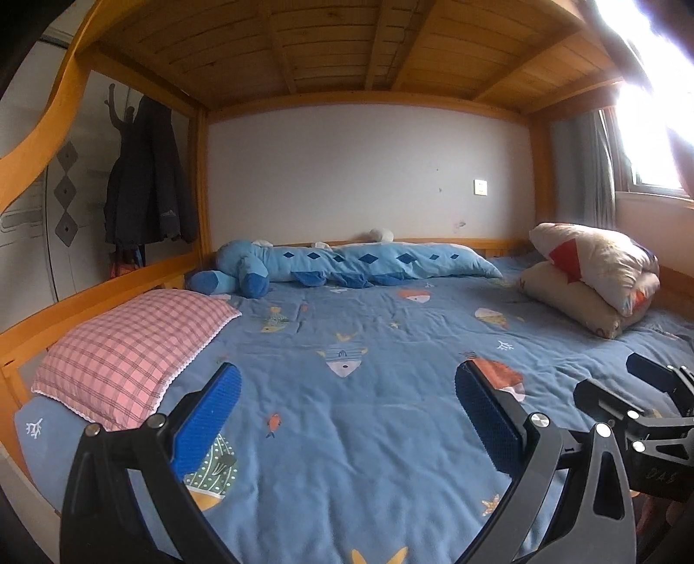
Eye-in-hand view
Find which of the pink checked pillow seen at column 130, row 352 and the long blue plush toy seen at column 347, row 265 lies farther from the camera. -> long blue plush toy
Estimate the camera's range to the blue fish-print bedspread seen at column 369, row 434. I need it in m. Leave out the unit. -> 0.366
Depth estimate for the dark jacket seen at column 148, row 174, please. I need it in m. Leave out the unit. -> 0.814
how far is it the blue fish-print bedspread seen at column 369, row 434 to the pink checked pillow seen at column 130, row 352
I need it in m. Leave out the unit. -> 0.484
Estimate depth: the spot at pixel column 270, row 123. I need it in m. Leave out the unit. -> 1.188
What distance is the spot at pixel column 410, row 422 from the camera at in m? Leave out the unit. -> 0.384
